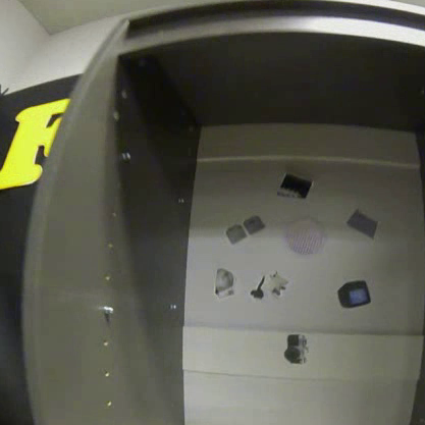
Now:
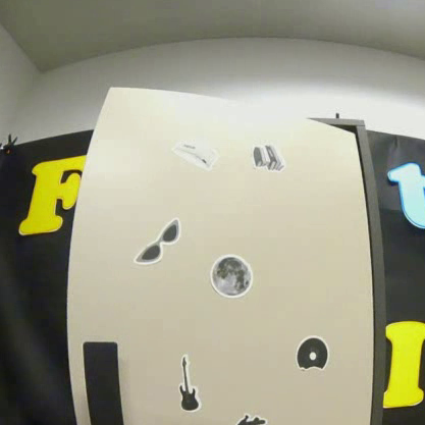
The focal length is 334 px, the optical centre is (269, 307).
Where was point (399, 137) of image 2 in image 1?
out of view
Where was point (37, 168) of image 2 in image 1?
[21, 115]
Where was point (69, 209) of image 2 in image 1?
[48, 157]
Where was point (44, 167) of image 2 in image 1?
[29, 113]
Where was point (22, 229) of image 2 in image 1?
out of view
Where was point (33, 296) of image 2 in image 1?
out of view
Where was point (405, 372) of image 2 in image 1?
out of view
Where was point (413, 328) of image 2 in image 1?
out of view
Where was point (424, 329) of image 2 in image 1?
out of view
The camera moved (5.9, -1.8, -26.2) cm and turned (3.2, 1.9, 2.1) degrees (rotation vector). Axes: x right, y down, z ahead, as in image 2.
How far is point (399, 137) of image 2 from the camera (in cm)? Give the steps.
Match in image 1: out of view, so can't triangulate
Depth: about 103.8 cm
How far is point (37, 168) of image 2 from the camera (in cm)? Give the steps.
Match in image 1: (21, 115)
Lens distortion: too large to triangulate
Depth: about 87.3 cm
